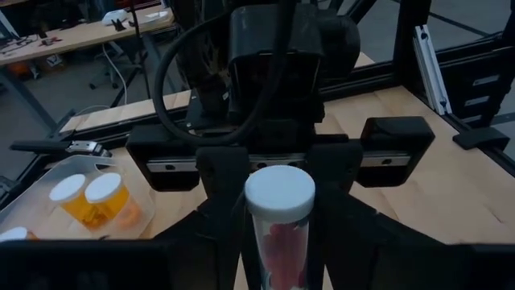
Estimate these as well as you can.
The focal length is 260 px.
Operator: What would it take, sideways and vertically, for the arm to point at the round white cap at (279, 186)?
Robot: left 0.3 centimetres, up 1.0 centimetres
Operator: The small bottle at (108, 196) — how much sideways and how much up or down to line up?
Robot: left 19.4 centimetres, down 10.7 centimetres
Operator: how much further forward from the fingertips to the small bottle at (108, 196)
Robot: 17.8 centimetres
